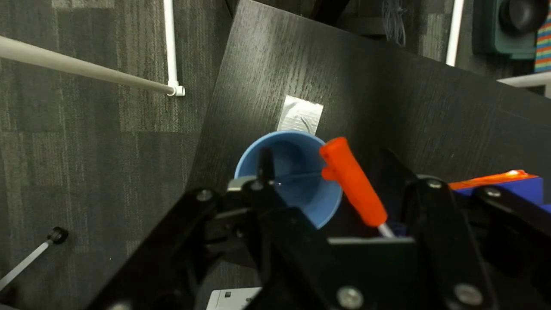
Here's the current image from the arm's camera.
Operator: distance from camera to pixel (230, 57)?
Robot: 38 cm, roughly.
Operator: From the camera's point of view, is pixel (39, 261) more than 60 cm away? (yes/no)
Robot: Yes
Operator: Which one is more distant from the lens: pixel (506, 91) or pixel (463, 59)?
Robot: Pixel (463, 59) is the more distant one.
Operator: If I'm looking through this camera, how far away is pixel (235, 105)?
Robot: Estimated at 39 cm.
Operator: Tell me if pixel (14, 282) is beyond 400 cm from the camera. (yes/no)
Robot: No
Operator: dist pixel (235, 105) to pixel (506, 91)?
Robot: Estimated: 34 cm.
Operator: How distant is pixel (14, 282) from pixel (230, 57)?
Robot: It's about 175 cm.
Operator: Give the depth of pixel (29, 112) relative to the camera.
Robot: That's 138 cm.
